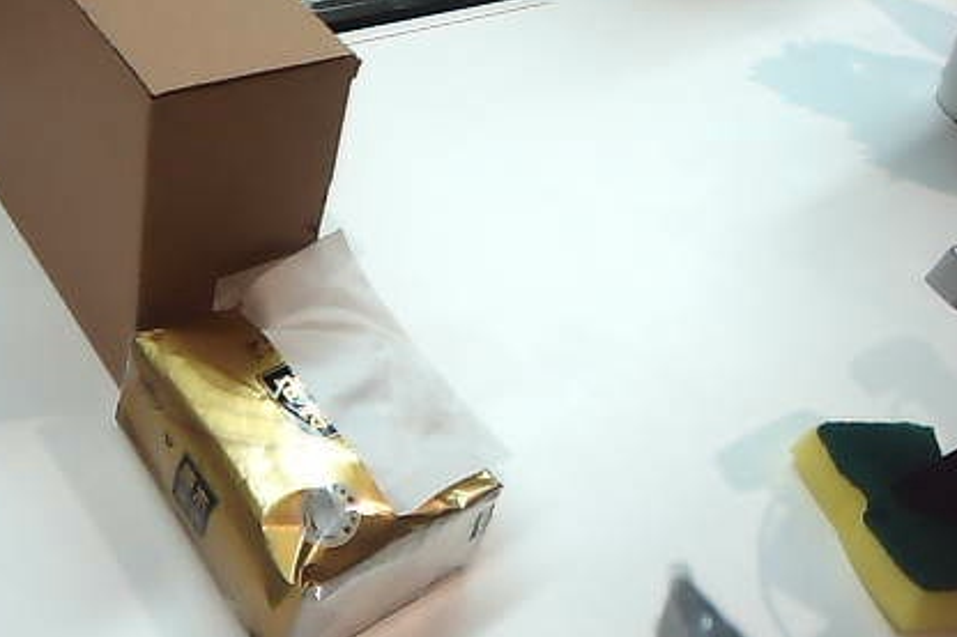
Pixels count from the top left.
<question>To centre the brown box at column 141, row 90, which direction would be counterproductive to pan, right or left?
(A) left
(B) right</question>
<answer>(B) right</answer>
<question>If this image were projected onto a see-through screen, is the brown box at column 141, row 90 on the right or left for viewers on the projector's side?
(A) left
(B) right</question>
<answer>(A) left</answer>
